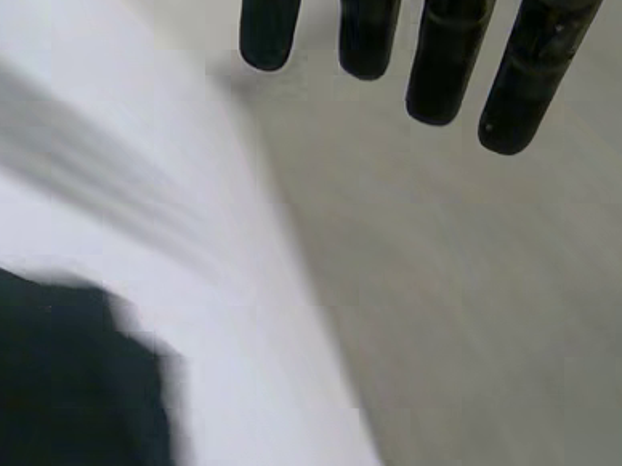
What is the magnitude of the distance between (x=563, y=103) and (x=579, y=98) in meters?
0.016

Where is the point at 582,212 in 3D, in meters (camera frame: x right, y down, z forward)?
(0.273, -0.020, 0.667)

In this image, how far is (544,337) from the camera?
0.640 meters

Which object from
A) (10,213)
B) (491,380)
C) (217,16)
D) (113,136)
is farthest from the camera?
(217,16)

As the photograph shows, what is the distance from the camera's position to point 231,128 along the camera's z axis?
850 mm

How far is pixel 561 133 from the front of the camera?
70.6 cm

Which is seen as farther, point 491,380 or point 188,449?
point 491,380

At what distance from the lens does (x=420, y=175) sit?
0.764m

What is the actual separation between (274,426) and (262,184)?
41.0 cm

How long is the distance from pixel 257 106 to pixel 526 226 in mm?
420

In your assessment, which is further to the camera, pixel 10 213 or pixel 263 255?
pixel 263 255

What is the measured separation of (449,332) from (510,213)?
0.143 m

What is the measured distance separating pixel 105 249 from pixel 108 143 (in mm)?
123

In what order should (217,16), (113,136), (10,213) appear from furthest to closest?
(217,16) > (113,136) > (10,213)

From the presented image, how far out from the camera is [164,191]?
0.541m

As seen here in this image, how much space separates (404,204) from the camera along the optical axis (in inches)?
29.86

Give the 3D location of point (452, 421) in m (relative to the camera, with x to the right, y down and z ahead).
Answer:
(0.144, 0.193, 0.647)

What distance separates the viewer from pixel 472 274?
0.694 meters

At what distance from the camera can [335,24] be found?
90.6 cm

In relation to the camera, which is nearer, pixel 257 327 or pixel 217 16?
pixel 257 327

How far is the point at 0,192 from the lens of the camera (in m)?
0.344

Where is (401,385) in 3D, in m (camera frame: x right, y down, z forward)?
(0.097, 0.165, 0.684)

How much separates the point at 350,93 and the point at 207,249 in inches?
15.07
